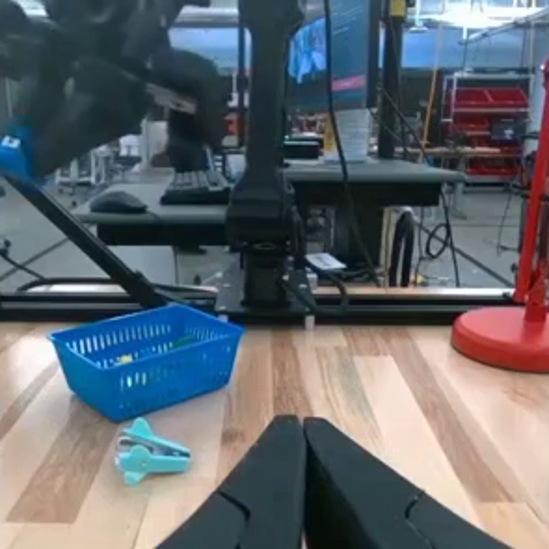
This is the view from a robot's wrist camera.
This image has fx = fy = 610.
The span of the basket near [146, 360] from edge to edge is 15.7 centimetres.
